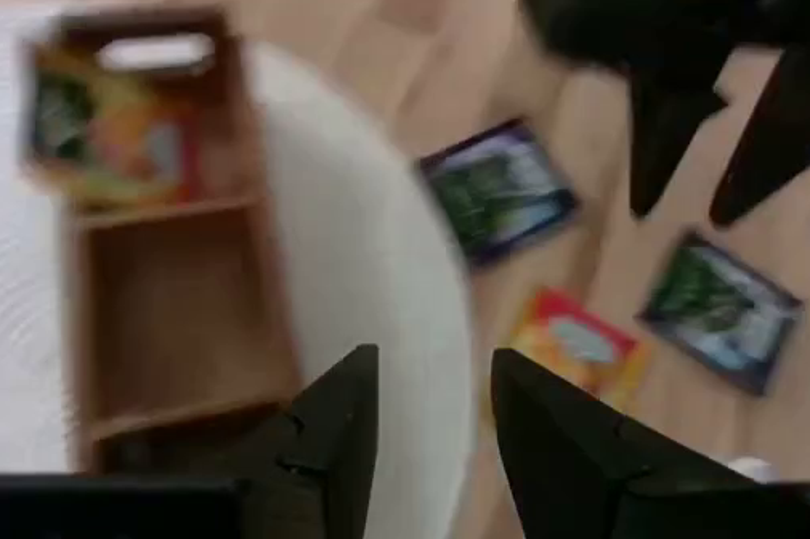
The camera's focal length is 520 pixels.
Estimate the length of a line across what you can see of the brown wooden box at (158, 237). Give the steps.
Real size ≈ 7.8 cm
Edge pixels: (64, 244), (274, 230)
Size in the image = √((274 − 64)² + (244 − 230)²) = 210 px
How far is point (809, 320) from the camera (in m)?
0.28
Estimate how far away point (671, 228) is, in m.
0.29
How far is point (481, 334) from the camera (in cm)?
25.7
